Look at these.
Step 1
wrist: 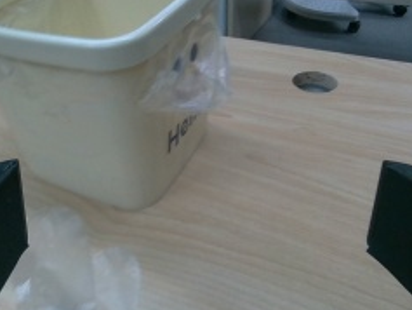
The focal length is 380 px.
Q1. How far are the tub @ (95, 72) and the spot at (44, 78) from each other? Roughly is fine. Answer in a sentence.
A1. The actual distance between the tub @ (95, 72) and the spot at (44, 78) is close to 5 cm.

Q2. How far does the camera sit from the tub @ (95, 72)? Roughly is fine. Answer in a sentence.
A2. Measured from the camera, the tub @ (95, 72) is 22 cm away.

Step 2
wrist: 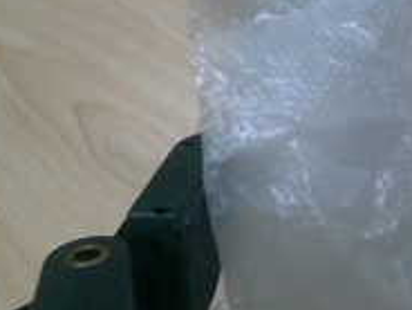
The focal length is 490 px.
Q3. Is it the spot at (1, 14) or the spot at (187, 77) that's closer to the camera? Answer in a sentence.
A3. Between the spot at (187, 77) and the spot at (1, 14), the nearer to the camera turns out to be the spot at (187, 77).

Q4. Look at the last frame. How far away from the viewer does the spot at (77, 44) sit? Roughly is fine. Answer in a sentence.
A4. Measured from the camera, the spot at (77, 44) is 23 cm away.

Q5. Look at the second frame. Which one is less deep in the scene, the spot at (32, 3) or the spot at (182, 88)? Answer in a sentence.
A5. For the spot at (32, 3) versus the spot at (182, 88), closer to the camera is the spot at (182, 88).

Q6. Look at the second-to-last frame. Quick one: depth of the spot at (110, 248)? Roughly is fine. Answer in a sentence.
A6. The spot at (110, 248) sits 28 cm from the camera.

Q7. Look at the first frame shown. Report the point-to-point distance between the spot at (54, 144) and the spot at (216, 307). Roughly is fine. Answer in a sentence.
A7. In the real scene, the spot at (54, 144) and the spot at (216, 307) are separated by 17 cm, point to point.

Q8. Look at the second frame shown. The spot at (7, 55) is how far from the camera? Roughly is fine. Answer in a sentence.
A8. As far as I can tell, the spot at (7, 55) is 24 cm from the camera.

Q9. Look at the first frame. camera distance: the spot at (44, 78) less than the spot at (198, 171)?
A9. Yes

